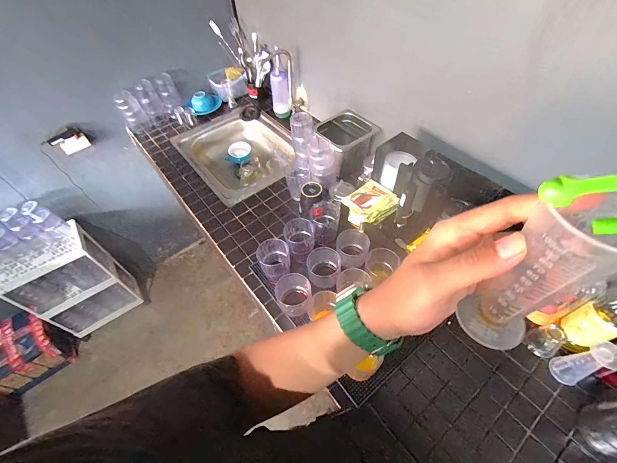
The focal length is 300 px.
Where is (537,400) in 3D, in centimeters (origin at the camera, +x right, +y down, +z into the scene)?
(46.8, 34.4, 60.9)

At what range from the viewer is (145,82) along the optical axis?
127.2cm

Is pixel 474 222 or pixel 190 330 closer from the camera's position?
pixel 474 222

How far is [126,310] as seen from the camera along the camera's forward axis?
1.769 m

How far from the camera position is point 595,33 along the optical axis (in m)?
0.480

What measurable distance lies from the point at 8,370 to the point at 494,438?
199.9cm

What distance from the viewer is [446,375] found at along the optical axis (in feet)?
2.138

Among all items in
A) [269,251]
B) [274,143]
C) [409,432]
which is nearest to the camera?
[409,432]

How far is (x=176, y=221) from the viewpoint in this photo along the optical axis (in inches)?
76.47

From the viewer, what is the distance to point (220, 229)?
941 mm

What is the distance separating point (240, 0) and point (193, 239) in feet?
4.578

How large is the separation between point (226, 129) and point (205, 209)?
0.510 metres

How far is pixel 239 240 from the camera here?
0.919m

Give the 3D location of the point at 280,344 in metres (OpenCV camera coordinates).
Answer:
(-0.030, 0.121, 0.319)

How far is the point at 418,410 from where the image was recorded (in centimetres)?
61.6

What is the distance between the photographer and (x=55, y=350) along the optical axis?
5.030 ft

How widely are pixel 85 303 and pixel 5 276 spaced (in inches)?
13.49

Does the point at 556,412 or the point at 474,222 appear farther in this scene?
the point at 556,412

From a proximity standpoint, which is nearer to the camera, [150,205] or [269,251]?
[269,251]

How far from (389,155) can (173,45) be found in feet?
3.846

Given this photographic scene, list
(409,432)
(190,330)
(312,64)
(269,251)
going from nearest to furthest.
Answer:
(409,432)
(269,251)
(312,64)
(190,330)

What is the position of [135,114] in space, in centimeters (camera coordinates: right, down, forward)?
(-75.6, -51.1, 130.1)

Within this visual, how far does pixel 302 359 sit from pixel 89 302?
1746 millimetres
